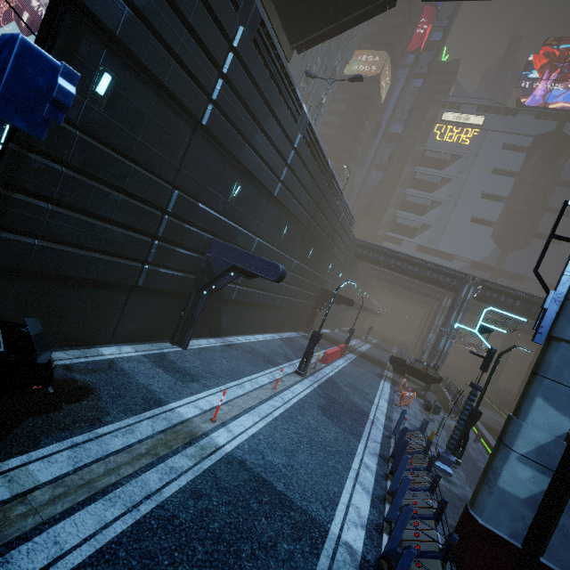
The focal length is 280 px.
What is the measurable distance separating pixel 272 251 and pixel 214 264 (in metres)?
5.83

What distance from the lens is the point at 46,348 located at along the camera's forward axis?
5.10 m

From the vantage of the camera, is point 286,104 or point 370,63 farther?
point 370,63

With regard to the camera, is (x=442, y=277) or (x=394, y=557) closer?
(x=394, y=557)

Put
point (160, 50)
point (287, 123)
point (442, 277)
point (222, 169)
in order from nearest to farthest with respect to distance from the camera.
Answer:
point (160, 50), point (222, 169), point (287, 123), point (442, 277)

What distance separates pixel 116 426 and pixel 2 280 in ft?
14.5

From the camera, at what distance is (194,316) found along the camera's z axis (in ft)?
40.2

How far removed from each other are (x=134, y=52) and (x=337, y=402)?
14616 mm

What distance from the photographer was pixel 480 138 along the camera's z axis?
67.4 meters

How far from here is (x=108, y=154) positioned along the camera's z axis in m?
7.55

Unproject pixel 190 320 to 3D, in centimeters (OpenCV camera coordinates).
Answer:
(-411, 152, 1234)

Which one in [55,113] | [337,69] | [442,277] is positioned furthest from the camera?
[337,69]

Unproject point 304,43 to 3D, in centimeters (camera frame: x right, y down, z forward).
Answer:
(115, -1448, 1706)

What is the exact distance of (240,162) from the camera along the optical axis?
1205 cm

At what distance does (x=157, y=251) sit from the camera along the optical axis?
396 inches

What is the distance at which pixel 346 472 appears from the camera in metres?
8.36

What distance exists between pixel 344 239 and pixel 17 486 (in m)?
28.2

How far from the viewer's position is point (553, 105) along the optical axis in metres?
62.7

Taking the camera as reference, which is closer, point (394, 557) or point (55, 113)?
point (55, 113)

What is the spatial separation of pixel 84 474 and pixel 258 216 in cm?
1235

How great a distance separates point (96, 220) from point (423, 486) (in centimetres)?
1181

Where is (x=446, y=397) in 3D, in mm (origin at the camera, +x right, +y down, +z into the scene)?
(12434, 8666, 21922)

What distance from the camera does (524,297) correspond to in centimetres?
2795
